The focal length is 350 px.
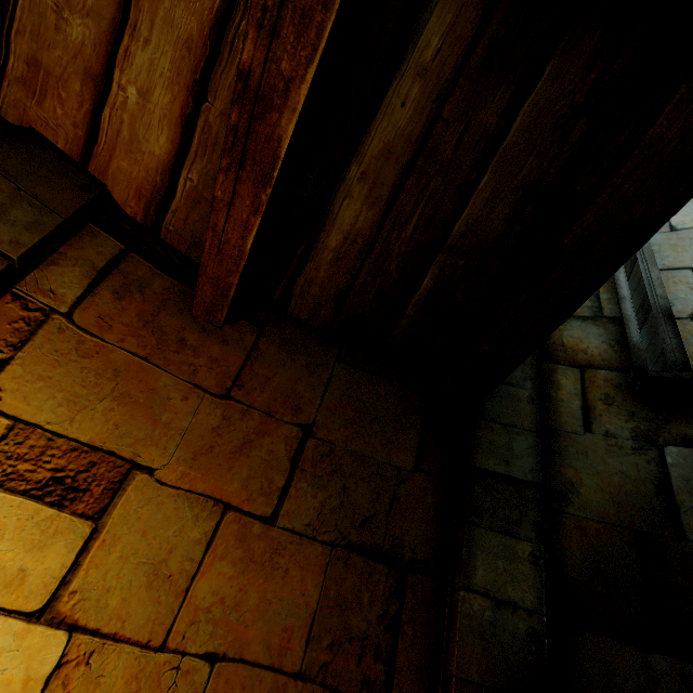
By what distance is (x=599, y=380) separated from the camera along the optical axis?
9.40 ft

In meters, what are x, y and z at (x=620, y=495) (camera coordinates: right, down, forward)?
(1.86, 1.01, 2.35)

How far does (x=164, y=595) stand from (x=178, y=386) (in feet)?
3.81

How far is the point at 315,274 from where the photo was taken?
2434 millimetres

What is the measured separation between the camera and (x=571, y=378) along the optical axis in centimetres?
292

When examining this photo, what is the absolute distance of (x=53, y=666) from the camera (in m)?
1.58

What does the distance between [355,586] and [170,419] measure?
1.53 meters

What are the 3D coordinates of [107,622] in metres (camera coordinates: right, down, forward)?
(-1.18, 1.36, 1.71)

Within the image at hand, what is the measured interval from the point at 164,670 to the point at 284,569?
0.69 meters

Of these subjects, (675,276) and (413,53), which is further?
(675,276)

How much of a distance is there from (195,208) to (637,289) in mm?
4150

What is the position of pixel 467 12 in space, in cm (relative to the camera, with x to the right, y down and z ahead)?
(42, -115, 120)

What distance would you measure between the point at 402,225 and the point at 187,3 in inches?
51.3

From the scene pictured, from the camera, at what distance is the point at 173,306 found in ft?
8.13

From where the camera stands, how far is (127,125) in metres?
1.91

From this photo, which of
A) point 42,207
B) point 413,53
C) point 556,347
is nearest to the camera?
point 413,53

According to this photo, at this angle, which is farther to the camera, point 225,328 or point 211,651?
point 225,328

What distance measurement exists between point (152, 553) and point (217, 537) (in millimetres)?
333

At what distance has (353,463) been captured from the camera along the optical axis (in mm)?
2451

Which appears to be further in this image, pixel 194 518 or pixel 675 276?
pixel 675 276

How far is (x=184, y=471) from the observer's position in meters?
2.12

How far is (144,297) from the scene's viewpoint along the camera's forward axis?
2.39 metres

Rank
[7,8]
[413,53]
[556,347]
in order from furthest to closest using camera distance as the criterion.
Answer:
[556,347] > [7,8] > [413,53]
